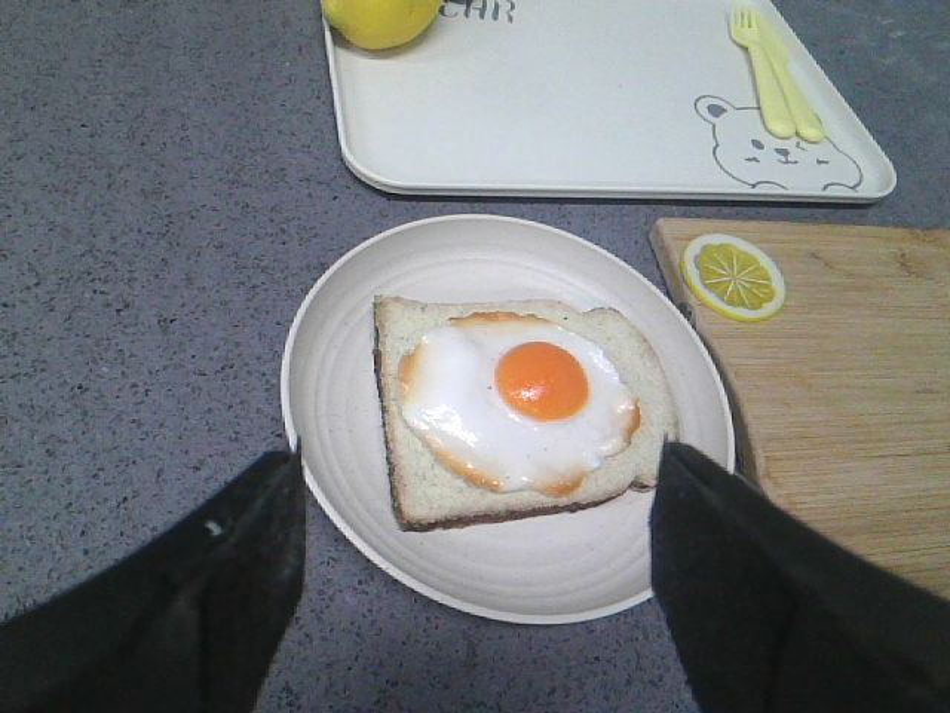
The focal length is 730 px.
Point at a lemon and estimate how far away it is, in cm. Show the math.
Position in the image: (731, 274)
Edge pixels: (685, 252), (783, 301)
Span in the image = √((783 - 685)² + (301 - 252)²) = 110 px
Physical span ≈ 5.9 cm
Distance = focal length · physical span / span in the image = 730 · 5.9 / 110 = 39.2 cm
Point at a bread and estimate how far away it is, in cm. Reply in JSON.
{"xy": [431, 496], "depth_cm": 28.6}
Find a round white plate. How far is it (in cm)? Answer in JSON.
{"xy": [579, 565], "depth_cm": 29.7}
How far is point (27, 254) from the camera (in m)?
0.33
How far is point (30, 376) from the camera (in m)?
0.30
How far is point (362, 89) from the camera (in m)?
0.45
